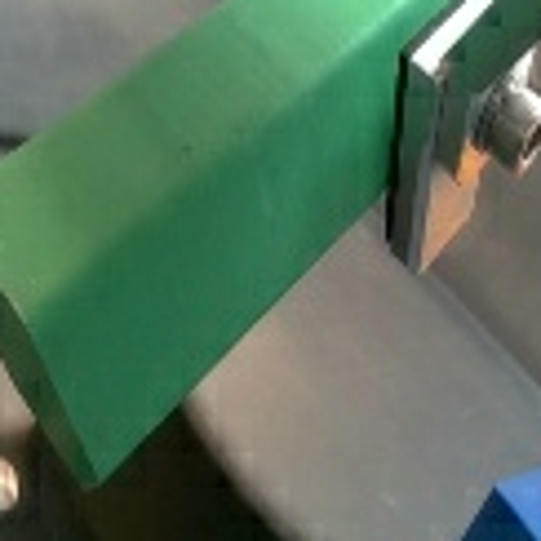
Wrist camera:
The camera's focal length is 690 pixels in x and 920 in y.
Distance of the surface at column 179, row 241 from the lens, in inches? Looking through the camera, the surface at column 179, row 241 is about 3.8 inches away.
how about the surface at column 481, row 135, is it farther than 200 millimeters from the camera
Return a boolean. False
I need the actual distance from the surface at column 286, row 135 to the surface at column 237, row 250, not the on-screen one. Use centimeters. The segment joining the surface at column 286, row 135 and the surface at column 237, row 250 has a length of 1.5 centimeters.
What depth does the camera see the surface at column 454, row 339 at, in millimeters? The distance between the lens and the surface at column 454, row 339 is 517 millimeters.
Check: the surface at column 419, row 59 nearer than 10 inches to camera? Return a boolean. True
